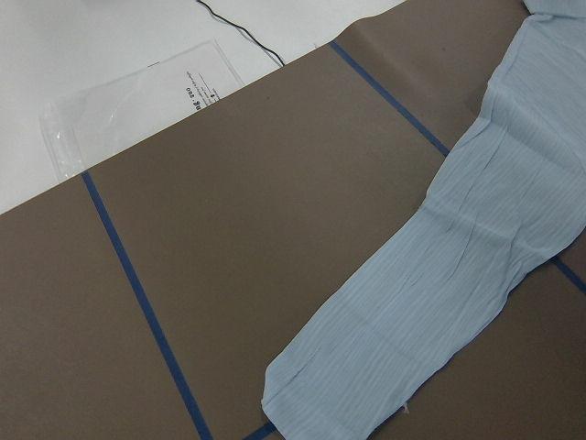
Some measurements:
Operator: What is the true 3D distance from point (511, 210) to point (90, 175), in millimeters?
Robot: Approx. 528 millimeters
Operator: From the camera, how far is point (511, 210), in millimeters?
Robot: Approx. 490 millimeters
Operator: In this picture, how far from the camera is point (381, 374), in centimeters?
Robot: Approx. 42.0 centimeters
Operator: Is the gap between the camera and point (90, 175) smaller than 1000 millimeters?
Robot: Yes
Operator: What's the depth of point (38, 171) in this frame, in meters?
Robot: Approx. 0.702 meters
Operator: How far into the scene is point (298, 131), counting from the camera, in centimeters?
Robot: Approx. 57.1 centimeters
